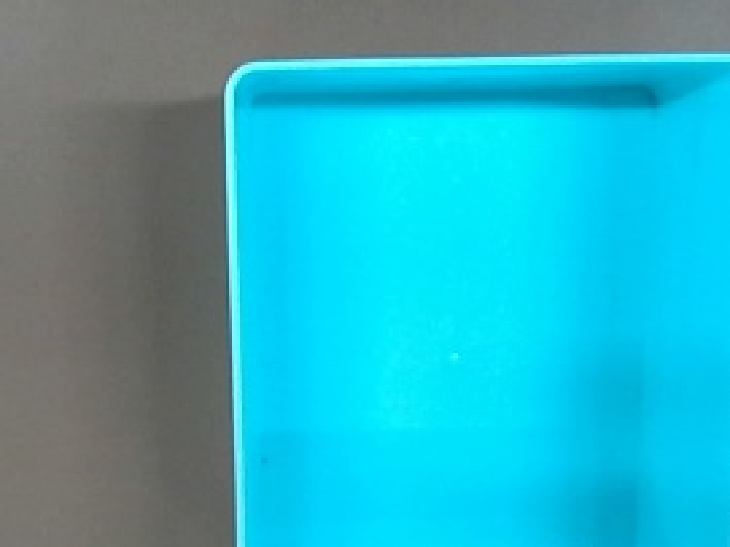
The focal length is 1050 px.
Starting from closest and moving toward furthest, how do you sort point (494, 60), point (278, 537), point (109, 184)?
1. point (494, 60)
2. point (109, 184)
3. point (278, 537)

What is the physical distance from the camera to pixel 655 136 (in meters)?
0.561

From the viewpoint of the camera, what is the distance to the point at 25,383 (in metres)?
0.546

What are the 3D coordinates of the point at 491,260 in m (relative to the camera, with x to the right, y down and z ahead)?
(0.066, -0.007, 0.564)

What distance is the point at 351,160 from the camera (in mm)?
549

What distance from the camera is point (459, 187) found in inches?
21.92

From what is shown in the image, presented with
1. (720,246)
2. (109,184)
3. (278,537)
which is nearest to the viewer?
(720,246)

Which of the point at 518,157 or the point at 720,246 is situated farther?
the point at 518,157

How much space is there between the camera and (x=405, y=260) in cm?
56.0

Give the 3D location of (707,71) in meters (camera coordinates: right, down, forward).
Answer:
(0.152, -0.090, 0.485)

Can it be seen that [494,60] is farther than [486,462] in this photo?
No

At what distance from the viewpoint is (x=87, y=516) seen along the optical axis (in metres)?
0.560

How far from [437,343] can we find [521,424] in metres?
0.065

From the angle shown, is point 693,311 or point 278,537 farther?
point 278,537

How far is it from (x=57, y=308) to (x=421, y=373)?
19.8cm

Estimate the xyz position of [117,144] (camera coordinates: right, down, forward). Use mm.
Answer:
(-129, -67, 535)

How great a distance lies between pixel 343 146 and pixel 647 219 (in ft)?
0.542

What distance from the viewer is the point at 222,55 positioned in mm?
535

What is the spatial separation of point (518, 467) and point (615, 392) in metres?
0.066

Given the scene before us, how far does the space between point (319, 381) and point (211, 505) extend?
9.1cm

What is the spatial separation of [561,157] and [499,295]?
0.258 feet

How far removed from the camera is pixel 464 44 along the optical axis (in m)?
0.548

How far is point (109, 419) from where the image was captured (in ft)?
1.817
